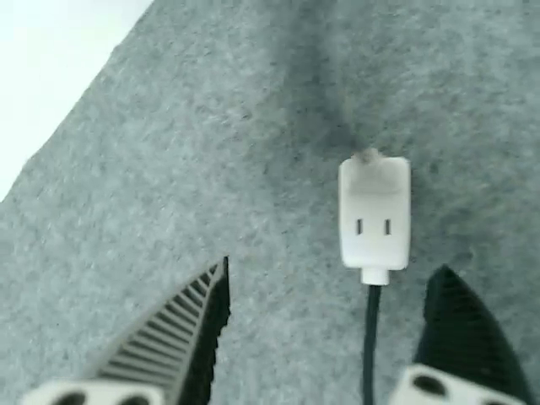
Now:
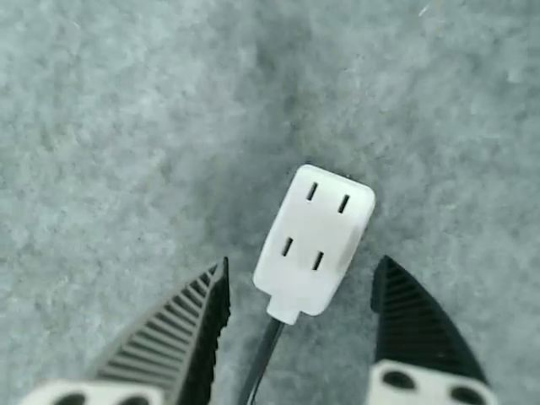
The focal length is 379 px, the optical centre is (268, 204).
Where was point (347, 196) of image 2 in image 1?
moved
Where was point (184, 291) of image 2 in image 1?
on the gripper
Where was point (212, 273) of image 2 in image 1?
on the gripper
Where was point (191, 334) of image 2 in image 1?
on the gripper
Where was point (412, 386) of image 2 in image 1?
on the gripper
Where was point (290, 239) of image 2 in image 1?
moved
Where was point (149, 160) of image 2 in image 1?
out of view
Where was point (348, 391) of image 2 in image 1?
out of view
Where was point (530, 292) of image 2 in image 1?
out of view
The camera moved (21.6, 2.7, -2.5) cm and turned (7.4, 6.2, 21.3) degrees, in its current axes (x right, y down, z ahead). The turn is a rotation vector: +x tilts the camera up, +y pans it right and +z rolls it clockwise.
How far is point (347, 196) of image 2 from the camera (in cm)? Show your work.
Match in image 1: it moved, so can't triangulate
Estimated depth ≈ 13.4 cm
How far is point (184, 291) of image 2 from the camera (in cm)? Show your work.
Match in image 1: it moves with the camera, so can't triangulate
Estimated depth ≈ 10.5 cm
